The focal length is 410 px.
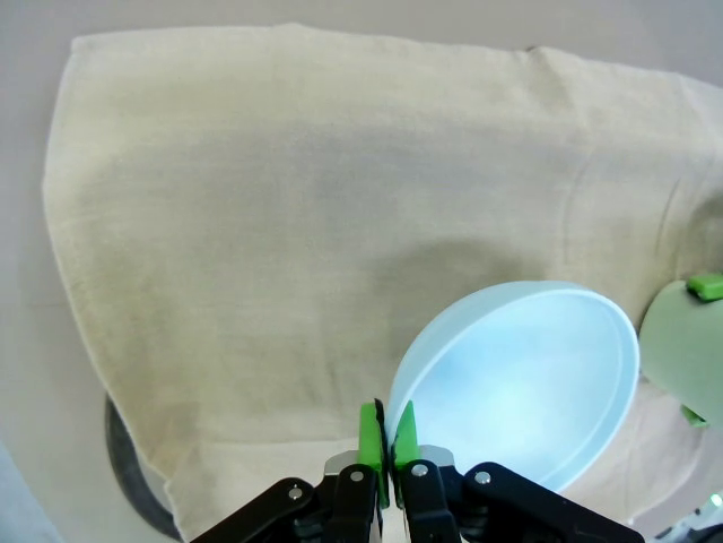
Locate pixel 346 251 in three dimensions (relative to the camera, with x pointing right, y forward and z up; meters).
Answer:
(-0.003, 0.166, 0.012)

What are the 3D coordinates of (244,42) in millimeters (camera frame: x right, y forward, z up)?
(-41, 133, 89)

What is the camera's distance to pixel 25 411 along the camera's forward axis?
150mm

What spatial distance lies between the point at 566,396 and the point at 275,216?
145mm

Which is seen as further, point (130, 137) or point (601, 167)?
point (601, 167)

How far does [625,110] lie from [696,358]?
145 millimetres

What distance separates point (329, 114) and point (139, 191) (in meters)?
0.078

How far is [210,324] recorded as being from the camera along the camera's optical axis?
0.528 ft

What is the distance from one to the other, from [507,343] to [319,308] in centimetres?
7.8

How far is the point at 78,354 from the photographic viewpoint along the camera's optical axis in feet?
0.497

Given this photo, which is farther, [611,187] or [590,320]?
[611,187]

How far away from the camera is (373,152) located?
15.6 cm

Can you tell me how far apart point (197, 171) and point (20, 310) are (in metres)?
0.103

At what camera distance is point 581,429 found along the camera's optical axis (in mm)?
159

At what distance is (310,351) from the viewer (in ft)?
0.576

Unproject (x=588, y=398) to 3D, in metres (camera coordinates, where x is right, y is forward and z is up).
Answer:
(0.104, 0.157, -0.053)

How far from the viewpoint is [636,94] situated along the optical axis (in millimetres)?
186

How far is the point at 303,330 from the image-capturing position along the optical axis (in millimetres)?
172

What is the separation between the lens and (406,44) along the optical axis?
0.148 meters

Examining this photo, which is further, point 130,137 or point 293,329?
point 293,329

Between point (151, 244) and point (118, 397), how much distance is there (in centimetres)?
7.5
